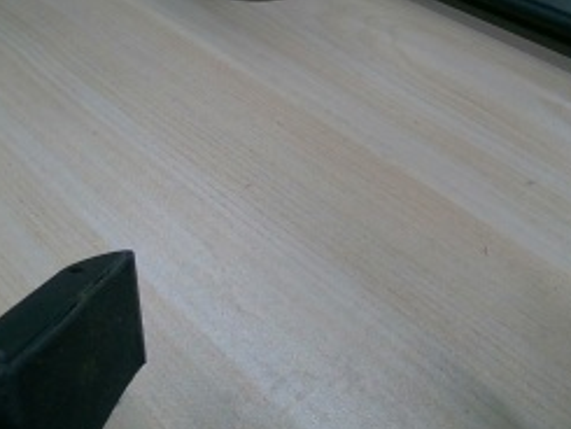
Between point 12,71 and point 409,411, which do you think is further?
point 12,71

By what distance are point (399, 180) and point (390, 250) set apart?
0.028 m

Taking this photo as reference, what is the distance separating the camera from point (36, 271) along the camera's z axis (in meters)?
0.135

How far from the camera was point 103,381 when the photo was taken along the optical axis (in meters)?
0.077

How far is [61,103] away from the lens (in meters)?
0.181

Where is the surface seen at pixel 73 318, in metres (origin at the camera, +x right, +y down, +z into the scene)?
(-0.028, 0.014, 0.069)

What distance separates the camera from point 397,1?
0.233 metres

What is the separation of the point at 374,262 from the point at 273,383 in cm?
4.3

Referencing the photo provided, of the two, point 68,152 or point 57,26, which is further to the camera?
point 57,26

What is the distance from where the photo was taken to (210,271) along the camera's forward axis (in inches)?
5.33

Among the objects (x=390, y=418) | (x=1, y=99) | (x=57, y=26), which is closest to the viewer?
(x=390, y=418)

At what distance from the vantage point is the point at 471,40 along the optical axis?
211 millimetres

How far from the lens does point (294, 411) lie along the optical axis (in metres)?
0.111

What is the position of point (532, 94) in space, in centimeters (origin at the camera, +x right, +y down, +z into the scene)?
(9.3, -4.5, 18.8)

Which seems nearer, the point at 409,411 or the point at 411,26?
the point at 409,411

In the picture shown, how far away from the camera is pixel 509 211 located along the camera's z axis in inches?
5.87

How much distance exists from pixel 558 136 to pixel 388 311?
0.318 feet

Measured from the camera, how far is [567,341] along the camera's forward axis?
0.397 feet

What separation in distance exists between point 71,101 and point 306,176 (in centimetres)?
8.9

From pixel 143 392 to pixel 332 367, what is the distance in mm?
43

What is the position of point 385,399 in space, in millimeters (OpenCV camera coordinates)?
(23, 42, 112)

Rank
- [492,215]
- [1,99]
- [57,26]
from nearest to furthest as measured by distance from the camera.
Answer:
[492,215] < [1,99] < [57,26]

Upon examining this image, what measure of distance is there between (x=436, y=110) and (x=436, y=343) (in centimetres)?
9.2
